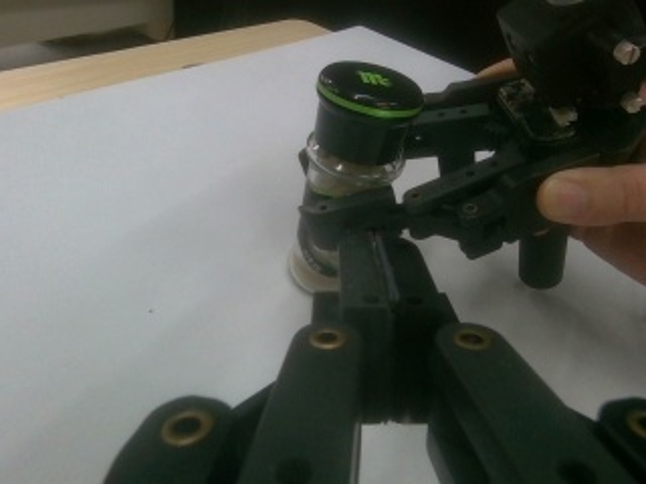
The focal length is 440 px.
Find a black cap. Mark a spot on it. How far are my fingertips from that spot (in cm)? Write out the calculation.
Where the fingertips would meet: at (368, 271), depth ~ 11.4 cm
Black cap: at (370, 97), depth ~ 15.5 cm
Forward = object depth - fingertip depth = 15.5 - 11.4 = 4.1 cm
Right of the fingertips ~ 0.4 cm
Down from the fingertips ~ -5.9 cm
Distance = sqrt(forward**2 + right**2 + down**2) = sqrt(4.1**2 + 0.4**2 + (-5.9)**2) = 7.2 cm
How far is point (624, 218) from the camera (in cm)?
15.2
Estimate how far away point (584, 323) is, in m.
0.249
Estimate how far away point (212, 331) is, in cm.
19.9
